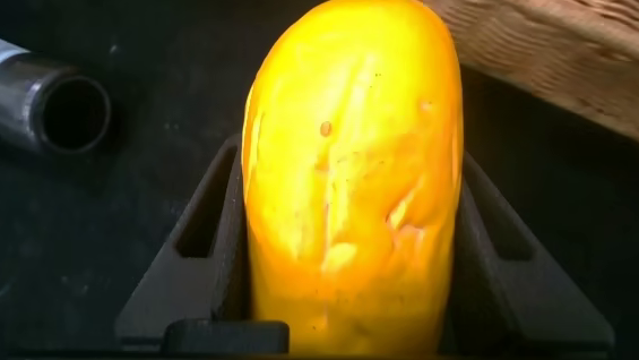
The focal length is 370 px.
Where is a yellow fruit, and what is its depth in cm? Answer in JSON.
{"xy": [353, 151], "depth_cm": 8.4}
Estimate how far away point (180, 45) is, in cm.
20.9
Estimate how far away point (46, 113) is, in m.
0.167
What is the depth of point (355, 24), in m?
0.095
